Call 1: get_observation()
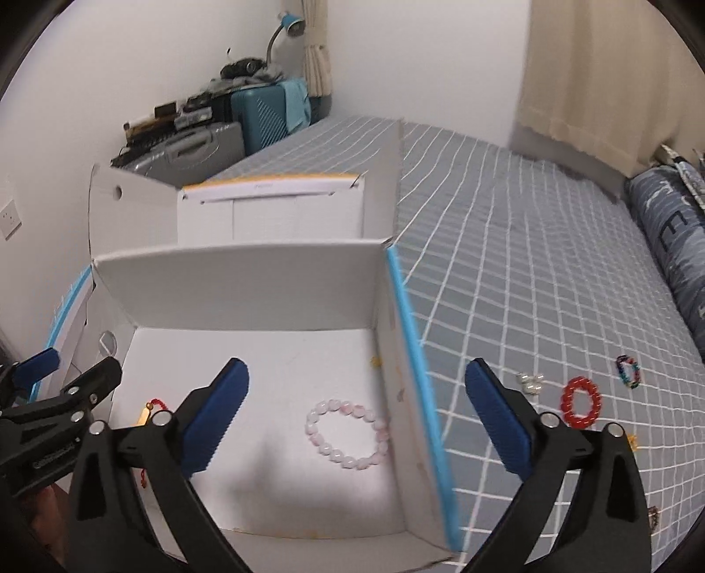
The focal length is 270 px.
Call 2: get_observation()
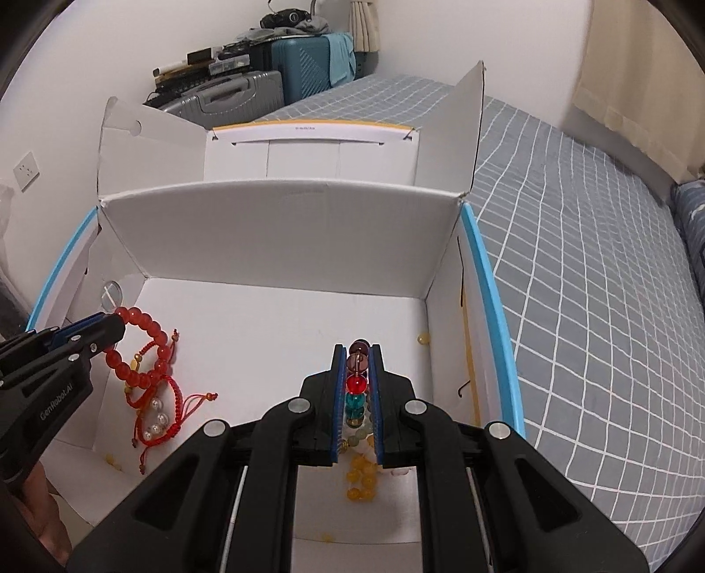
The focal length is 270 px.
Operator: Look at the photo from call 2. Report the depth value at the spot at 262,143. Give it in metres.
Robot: 0.356 m
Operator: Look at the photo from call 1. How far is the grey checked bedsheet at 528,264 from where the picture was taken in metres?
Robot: 0.442 m
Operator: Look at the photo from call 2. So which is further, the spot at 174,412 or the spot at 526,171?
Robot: The spot at 526,171
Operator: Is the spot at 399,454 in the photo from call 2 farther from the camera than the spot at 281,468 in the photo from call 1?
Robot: No
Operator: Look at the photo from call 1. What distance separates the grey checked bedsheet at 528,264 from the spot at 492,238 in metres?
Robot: 0.094 m
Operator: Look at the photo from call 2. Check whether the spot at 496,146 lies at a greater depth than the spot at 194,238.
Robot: Yes
